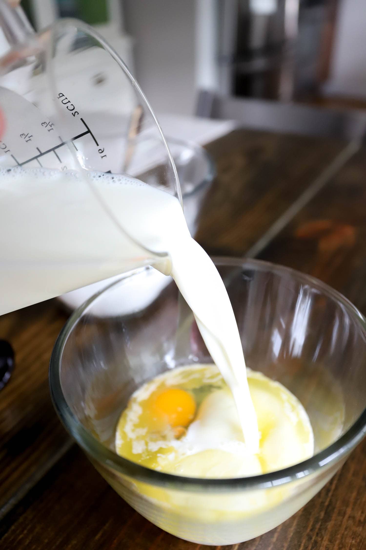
[request] What's the grasp width for the egg yolk located at (174, 407) (centimeters)? Number only.
[reply] 3.2
[request] distance from camera to the egg yolk located at (174, 407) (centimeters)? Number only.
[reply] 55.4
